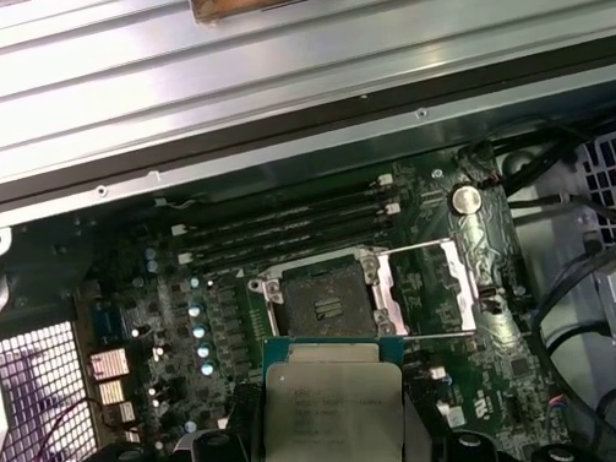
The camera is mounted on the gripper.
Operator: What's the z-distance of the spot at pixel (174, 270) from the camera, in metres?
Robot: 0.348
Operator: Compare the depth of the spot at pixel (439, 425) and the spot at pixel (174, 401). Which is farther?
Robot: spot at pixel (174, 401)
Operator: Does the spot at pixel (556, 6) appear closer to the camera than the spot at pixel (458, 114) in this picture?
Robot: no
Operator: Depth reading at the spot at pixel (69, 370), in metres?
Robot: 0.299
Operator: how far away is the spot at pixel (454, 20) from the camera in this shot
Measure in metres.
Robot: 0.373
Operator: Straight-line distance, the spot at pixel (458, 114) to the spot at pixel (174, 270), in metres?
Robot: 0.229
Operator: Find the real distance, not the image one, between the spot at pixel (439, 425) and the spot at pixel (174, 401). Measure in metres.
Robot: 0.261
